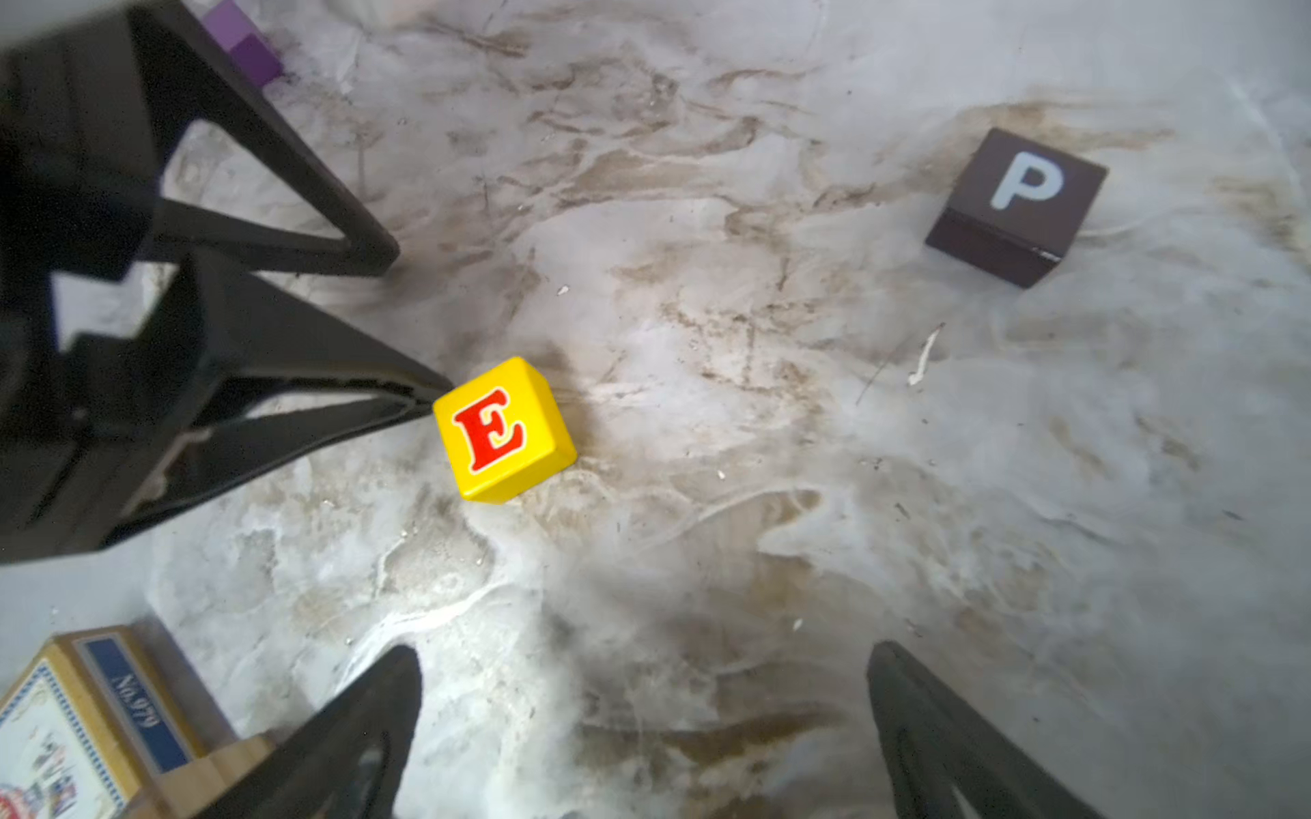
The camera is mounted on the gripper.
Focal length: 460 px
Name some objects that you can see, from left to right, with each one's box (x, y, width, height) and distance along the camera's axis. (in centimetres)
yellow letter cube: [434, 357, 143, 147]; 12.3 cm
dark brown letter cube: [926, 128, 182, 160]; 11.9 cm

